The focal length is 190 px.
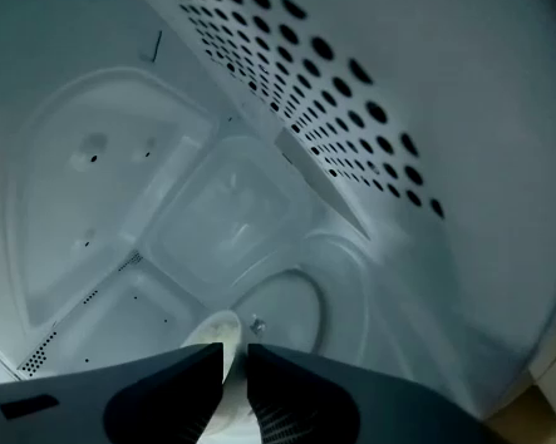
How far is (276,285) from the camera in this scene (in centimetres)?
22.6

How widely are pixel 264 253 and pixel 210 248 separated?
9.0 cm

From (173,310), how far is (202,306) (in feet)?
0.18

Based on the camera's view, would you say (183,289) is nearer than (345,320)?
No

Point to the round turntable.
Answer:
(274,310)

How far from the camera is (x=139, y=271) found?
0.26 meters

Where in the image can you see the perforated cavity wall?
[338,111]

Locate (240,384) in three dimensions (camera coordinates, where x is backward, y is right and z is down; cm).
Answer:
(-8.3, -1.7, 9.2)

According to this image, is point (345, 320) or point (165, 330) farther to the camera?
point (165, 330)

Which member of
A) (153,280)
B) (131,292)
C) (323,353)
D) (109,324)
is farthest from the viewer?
(153,280)

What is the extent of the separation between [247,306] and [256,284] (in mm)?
38

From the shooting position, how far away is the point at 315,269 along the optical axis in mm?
198

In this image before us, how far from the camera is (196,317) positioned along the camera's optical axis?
0.29 m

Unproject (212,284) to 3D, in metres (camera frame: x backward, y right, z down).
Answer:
(-0.304, -0.112, 0.108)

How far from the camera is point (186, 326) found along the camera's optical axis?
26.7 cm

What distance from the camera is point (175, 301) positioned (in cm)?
28.4

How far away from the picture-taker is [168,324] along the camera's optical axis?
0.822 ft

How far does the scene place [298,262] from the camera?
0.23 m

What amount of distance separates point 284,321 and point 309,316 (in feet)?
0.10
